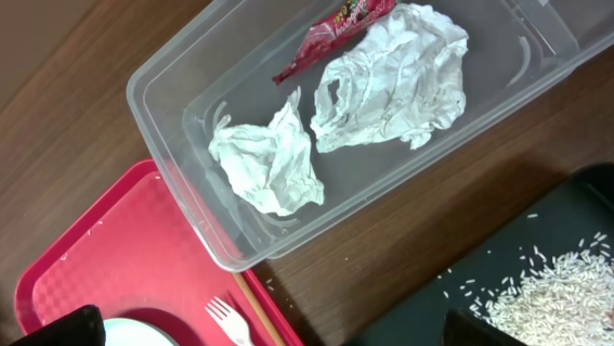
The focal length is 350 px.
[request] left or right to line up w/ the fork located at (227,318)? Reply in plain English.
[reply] The lateral correction needed for the fork located at (227,318) is to the left.
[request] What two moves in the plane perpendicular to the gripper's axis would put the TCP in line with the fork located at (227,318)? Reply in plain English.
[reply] The alignment correction needed for the fork located at (227,318) in the tool frame is 47 millimetres to the left and 196 millimetres down.
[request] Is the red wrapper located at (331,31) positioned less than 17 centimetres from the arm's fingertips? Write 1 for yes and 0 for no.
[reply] 0
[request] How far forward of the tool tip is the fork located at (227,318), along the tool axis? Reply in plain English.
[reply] Measured along the approach axis, the fingertips are short of the fork located at (227,318) by 204 millimetres.
